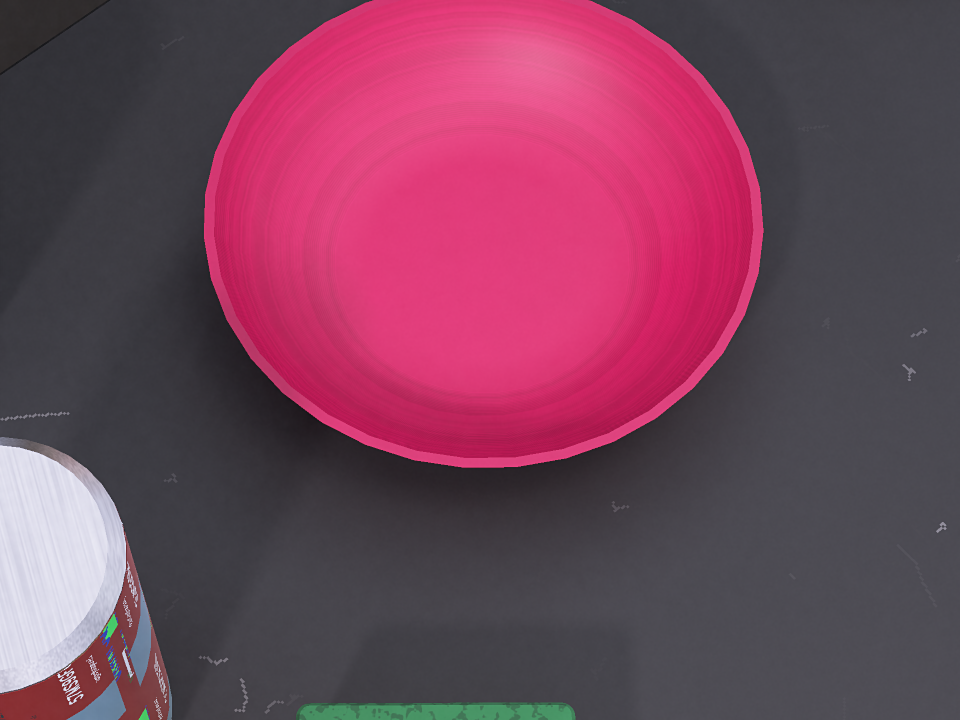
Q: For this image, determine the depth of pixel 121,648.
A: 59.6 cm, roughly.
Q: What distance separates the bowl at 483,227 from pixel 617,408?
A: I'd say 8.1 cm.
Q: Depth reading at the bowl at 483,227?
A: 75.5 cm, roughly.
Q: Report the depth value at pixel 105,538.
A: Its depth is about 58.0 cm.
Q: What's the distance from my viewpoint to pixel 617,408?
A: Roughly 71.1 cm.
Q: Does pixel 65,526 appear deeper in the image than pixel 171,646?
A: no
